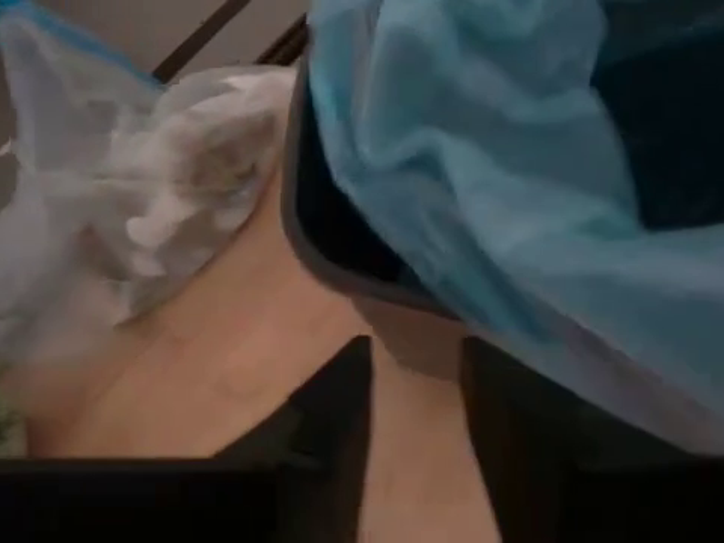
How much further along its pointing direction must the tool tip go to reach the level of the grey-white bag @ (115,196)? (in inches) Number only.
11
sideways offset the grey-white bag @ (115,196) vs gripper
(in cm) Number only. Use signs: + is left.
+22
